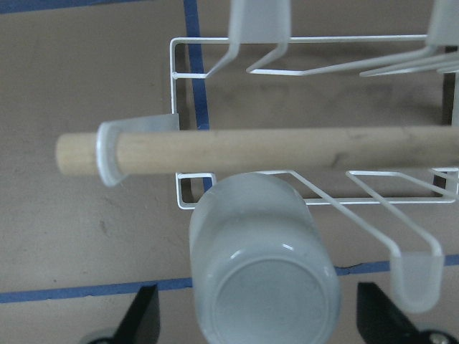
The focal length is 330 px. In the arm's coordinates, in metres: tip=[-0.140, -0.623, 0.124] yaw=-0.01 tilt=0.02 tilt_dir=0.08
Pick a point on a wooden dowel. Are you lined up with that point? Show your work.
Wooden dowel: pixel (287, 147)
Spot straight below the gripper: (255, 292)
Offset right in the image ≈ 0.006 m
Offset up in the image ≈ 0.071 m
Image right, in the arm's axes = (cos(yaw), sin(yaw)) = (cos(-0.01), sin(-0.01)) = (1.000, -0.010)
Image up, in the arm's axes = (-sin(yaw), cos(yaw)) = (0.010, 1.000)
Move = offset right × image right + offset up × image up = 0.006 × (1.000, -0.010) + 0.071 × (0.010, 1.000) = (0.007, 0.071) m
Target = tip + move = (-0.140, -0.623) + (0.007, 0.071) = (-0.133, -0.552) m
Length of the move = √(0.007² + 0.071²) = 0.071 m
Lined up (within 0.02 m)? 0.071 ≥ 0.02, so no
